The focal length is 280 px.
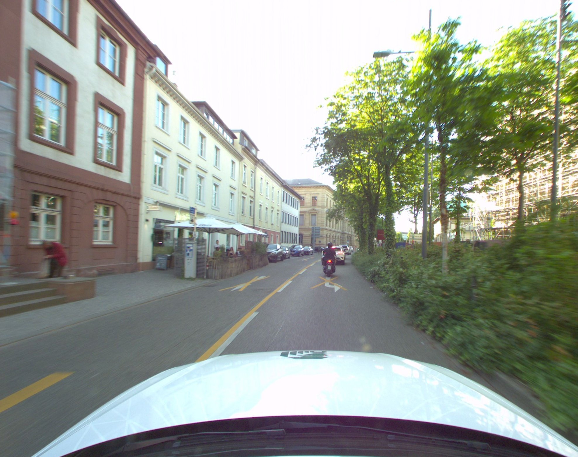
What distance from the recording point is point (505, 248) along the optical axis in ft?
20.7

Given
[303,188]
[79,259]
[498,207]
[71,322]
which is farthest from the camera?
[303,188]

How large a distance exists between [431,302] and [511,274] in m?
1.34

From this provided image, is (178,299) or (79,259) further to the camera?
(79,259)

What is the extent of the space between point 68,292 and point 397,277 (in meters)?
8.46

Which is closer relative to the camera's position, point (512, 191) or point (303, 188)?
point (512, 191)

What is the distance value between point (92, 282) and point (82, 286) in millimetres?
345

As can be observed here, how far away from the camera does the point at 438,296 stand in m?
4.81

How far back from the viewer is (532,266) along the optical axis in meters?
3.73

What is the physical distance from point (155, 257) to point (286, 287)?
27.1ft

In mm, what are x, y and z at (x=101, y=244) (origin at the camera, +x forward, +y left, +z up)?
(12238, 7890, -690)

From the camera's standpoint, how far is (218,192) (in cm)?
2429

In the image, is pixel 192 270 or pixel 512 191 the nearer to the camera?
pixel 192 270

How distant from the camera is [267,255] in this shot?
22465 millimetres

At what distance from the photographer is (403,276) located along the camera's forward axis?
7.58m

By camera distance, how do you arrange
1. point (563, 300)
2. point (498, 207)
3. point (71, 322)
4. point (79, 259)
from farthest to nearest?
point (498, 207)
point (79, 259)
point (71, 322)
point (563, 300)

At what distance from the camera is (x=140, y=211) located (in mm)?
14358

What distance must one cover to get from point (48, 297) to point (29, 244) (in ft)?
10.8

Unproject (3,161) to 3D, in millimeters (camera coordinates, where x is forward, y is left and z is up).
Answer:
(6647, 6354, 1456)

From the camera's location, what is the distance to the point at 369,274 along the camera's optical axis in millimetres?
11165

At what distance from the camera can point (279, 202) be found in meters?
46.2

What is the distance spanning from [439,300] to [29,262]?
1161cm

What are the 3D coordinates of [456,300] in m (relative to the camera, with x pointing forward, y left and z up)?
(4.67, -2.87, -1.21)
